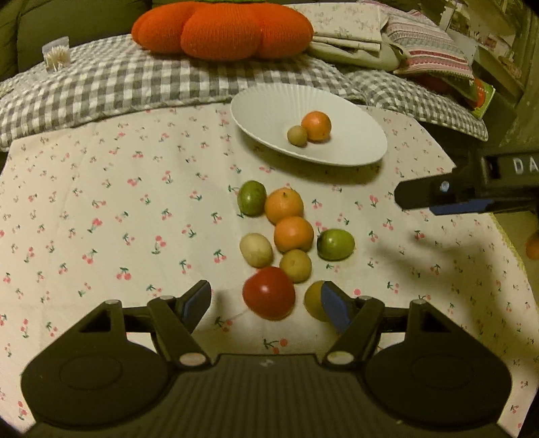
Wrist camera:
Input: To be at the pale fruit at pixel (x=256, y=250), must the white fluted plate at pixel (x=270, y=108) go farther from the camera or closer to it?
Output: closer
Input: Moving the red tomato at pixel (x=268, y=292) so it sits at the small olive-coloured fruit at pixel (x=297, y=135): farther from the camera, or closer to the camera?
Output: farther
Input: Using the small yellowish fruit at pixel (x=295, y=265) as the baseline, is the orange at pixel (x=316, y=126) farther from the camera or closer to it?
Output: farther
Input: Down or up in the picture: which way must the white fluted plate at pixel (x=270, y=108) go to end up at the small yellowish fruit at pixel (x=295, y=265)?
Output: down
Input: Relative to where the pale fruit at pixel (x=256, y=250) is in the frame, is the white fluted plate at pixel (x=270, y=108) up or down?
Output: up
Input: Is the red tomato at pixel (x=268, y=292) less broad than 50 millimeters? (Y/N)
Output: Y
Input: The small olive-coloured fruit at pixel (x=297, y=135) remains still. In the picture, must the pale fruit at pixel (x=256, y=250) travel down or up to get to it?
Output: up
